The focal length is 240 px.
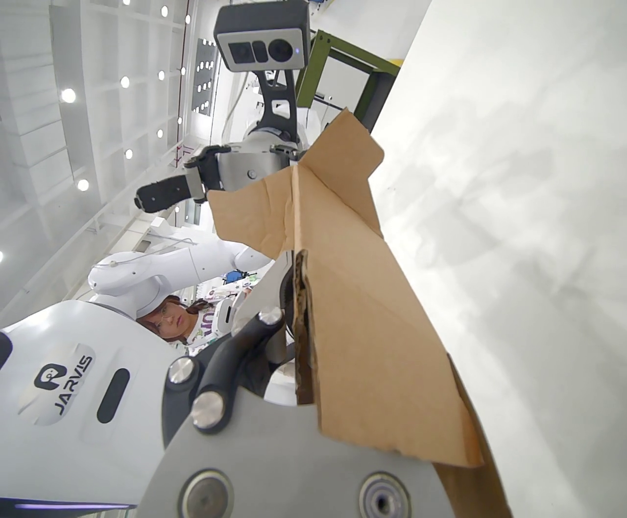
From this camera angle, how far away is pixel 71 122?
3796mm

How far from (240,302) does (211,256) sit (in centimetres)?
50.4

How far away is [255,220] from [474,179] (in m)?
0.289

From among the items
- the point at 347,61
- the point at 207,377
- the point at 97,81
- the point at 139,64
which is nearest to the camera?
the point at 207,377

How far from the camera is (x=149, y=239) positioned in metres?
5.623

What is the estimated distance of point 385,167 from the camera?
1.619 ft

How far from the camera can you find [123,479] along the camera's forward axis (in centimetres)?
25.9

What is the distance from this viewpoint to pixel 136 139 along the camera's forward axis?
17.395 feet

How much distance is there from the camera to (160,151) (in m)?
6.273

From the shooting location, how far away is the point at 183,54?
231.68 inches

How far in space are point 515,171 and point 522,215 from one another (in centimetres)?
5.1

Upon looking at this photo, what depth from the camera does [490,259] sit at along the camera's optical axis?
25.3 centimetres

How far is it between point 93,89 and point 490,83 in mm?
6229

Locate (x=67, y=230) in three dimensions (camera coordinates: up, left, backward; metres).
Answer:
(0.289, 4.548, -4.122)

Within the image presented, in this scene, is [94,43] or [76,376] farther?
[94,43]

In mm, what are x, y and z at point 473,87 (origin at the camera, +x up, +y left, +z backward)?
(221, -231, -305)

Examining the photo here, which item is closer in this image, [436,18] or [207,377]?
[207,377]

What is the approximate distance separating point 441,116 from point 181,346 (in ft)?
3.704

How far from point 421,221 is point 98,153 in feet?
20.505

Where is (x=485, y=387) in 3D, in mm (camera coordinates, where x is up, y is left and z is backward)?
(-151, -189, -231)

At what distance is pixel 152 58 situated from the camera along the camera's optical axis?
5076mm

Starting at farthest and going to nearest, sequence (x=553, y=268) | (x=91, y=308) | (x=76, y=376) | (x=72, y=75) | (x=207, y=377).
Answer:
(x=72, y=75)
(x=91, y=308)
(x=76, y=376)
(x=553, y=268)
(x=207, y=377)
